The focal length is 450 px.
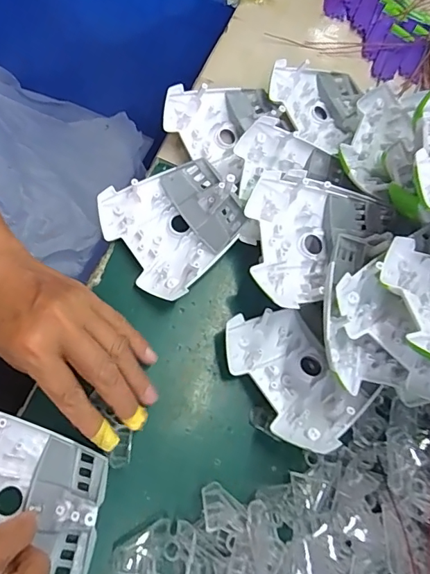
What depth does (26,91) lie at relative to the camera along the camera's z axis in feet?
2.716

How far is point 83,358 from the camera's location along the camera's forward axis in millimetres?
280

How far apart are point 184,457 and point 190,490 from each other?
0.064 ft

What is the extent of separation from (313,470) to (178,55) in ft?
1.960

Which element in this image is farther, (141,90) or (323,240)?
(141,90)

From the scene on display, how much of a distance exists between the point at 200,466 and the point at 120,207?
0.199 meters

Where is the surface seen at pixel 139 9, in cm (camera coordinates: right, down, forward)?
(-11.3, -41.1, 61.0)

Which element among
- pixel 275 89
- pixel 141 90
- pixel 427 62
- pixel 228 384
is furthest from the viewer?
pixel 141 90

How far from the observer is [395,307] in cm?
33.6

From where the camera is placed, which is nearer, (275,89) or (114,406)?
(114,406)

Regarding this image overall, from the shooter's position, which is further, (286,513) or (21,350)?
(286,513)

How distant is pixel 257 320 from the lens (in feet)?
1.167

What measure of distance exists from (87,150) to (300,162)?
1.826ft

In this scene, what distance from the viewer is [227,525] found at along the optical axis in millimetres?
307

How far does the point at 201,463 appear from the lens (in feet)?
1.082

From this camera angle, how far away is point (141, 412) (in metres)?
0.312

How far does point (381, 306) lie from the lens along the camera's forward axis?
33.7 centimetres

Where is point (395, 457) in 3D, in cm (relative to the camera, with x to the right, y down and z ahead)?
(11.3, 10.5, 32.2)

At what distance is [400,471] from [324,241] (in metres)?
0.164

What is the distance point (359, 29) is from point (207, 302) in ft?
1.229

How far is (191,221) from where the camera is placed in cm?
36.5

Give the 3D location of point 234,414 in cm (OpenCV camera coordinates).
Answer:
(1.1, 8.8, 34.5)

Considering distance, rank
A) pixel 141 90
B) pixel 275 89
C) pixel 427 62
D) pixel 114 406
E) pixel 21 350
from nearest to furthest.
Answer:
pixel 21 350
pixel 114 406
pixel 275 89
pixel 427 62
pixel 141 90
